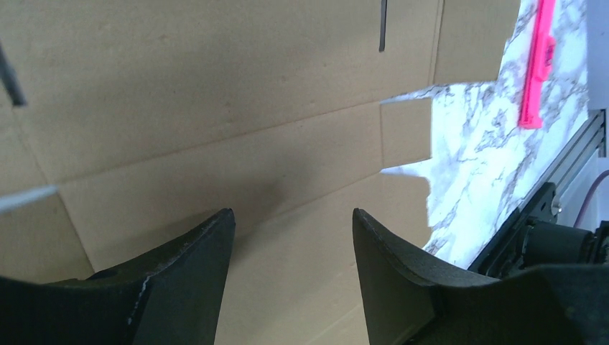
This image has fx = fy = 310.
Of point (189, 222) and point (297, 125), nearest the camera position is point (189, 222).
Given point (170, 116) and point (49, 53), the farther one from the lens is point (170, 116).
Point (383, 19) sits twenty-one centimetres from the camera.
In camera coordinates, point (275, 139) has a depth of seventeen centimetres.
The Euclidean distance from point (297, 125) to point (489, 108) measures twenty-four centimetres.
The distance from the camera to point (489, 108) is thirty-one centimetres.
A string stretched from point (275, 139) to point (189, 222) would measure six centimetres.
